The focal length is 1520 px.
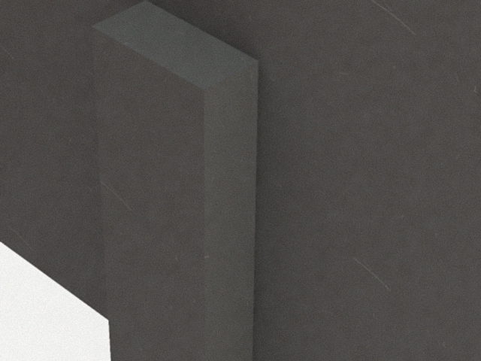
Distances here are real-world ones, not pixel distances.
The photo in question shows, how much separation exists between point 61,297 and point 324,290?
324 mm

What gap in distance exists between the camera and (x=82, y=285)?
658 millimetres

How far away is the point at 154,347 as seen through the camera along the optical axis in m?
0.582

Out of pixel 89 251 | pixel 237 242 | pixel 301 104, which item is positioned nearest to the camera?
pixel 301 104

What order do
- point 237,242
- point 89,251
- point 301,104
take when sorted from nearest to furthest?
point 301,104, point 237,242, point 89,251

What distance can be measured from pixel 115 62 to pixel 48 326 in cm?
32.2

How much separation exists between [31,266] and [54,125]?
0.808 feet

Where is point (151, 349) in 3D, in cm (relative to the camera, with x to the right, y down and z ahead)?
(-3.4, 6.5, 58.4)

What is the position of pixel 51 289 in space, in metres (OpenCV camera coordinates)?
(-0.104, 0.060, 0.835)

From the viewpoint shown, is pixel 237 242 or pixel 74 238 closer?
pixel 237 242

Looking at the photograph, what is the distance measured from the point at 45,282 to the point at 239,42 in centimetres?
36.3

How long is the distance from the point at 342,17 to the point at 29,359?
38.2 cm

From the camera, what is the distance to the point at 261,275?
0.557 m

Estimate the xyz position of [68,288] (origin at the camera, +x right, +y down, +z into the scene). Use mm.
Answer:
(-75, 47, 669)

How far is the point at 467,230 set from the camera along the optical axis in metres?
0.466

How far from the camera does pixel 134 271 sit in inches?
22.36

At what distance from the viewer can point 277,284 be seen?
552 millimetres

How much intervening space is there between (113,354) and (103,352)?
190 millimetres

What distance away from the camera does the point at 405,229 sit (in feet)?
1.599

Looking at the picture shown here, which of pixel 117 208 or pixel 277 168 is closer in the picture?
pixel 277 168

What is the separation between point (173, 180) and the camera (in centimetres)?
52.3

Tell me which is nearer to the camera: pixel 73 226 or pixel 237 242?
pixel 237 242

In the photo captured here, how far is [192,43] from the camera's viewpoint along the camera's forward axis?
0.510m
